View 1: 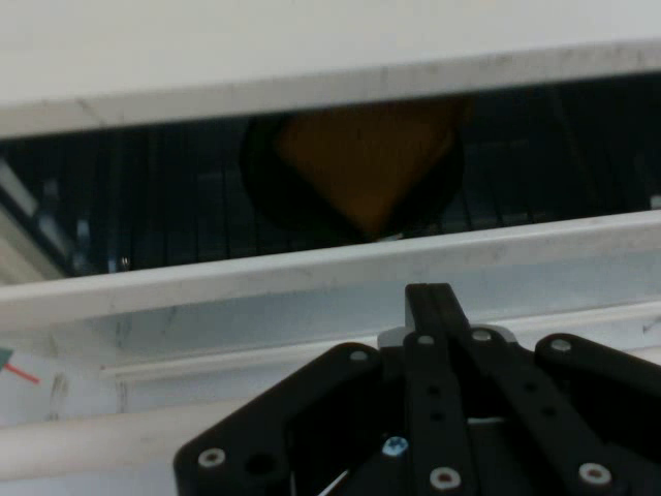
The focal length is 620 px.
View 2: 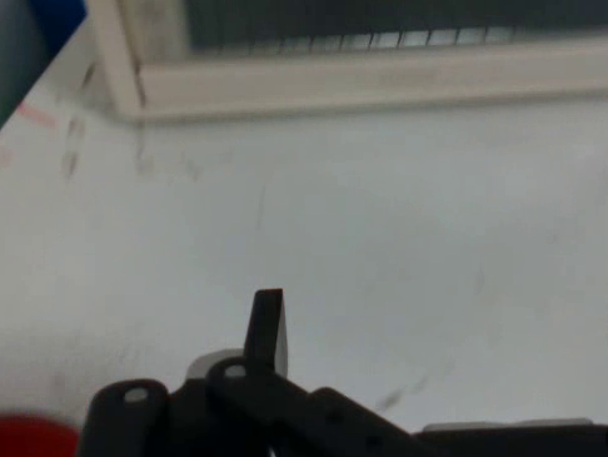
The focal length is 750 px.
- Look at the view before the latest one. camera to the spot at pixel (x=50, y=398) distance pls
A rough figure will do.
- 46 cm
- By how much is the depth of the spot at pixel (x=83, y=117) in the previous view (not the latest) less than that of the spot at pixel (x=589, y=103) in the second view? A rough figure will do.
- 41 cm
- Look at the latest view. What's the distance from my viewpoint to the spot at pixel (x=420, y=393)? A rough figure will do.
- 49 cm
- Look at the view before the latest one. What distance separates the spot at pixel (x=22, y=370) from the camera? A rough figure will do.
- 47 cm
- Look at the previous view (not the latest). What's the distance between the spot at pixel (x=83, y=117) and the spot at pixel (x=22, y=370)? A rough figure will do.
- 32 cm
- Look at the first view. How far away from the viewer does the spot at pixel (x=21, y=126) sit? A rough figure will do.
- 21 cm
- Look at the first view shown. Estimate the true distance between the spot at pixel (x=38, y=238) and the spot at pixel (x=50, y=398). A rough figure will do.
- 21 cm
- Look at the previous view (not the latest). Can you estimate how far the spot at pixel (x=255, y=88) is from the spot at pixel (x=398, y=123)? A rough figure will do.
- 20 cm
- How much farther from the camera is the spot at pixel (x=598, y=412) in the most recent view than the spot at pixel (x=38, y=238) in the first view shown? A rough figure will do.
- 19 cm
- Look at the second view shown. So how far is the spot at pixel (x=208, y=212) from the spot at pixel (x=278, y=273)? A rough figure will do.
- 7 cm
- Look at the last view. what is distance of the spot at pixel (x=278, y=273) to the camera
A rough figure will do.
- 53 cm
